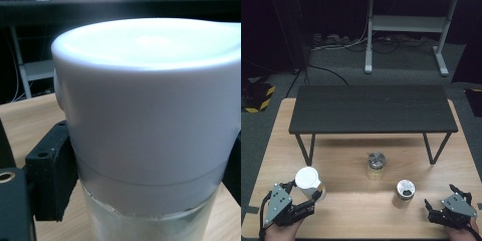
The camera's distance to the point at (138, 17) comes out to 22 centimetres.
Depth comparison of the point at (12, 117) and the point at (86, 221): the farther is the point at (12, 117).
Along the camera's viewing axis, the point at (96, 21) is 20 centimetres out.
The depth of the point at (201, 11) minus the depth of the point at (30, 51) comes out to -156 centimetres.
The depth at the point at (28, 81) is 185 centimetres.
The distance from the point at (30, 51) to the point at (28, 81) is 25 centimetres.
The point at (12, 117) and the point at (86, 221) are 31 centimetres apart.
